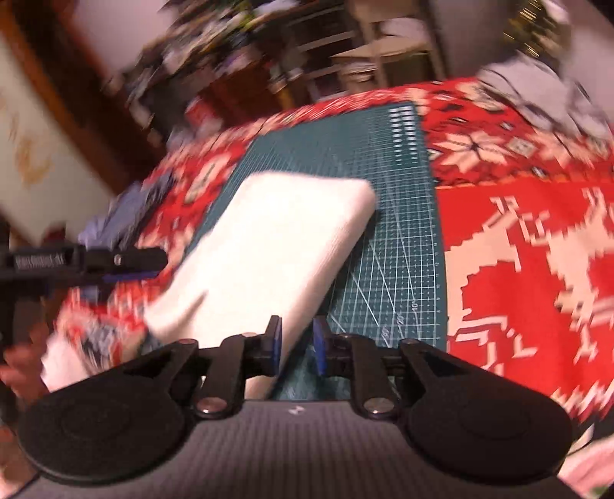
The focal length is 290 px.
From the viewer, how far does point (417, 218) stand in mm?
241

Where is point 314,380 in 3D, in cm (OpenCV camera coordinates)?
(1.3, 9.0, 18.7)

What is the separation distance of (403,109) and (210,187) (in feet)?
1.121

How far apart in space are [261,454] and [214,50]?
2.114m

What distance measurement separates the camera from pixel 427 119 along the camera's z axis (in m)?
0.343

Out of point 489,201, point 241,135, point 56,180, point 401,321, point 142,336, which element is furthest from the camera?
point 56,180

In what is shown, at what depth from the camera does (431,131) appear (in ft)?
1.049

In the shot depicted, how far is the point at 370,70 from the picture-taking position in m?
1.465

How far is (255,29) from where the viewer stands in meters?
1.252

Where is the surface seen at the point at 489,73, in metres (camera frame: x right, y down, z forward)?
(0.313, -0.290, 0.309)

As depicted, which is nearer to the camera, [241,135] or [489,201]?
[489,201]

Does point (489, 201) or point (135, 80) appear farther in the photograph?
point (135, 80)

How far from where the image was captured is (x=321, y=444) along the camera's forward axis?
0.147 ft

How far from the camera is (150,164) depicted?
239.5 centimetres

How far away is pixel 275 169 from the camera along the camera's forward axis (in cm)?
40.4

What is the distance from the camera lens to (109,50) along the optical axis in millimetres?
1655

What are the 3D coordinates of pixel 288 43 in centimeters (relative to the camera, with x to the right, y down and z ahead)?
(-4.6, -145.8, 158.7)

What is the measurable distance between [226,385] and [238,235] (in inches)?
7.91

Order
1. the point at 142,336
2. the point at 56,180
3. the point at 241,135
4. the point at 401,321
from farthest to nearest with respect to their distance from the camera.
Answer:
the point at 56,180 → the point at 241,135 → the point at 142,336 → the point at 401,321

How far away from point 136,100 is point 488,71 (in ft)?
7.720

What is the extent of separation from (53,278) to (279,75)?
188.9 centimetres

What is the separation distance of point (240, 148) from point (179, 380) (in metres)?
0.517

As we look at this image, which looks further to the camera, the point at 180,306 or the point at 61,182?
the point at 61,182
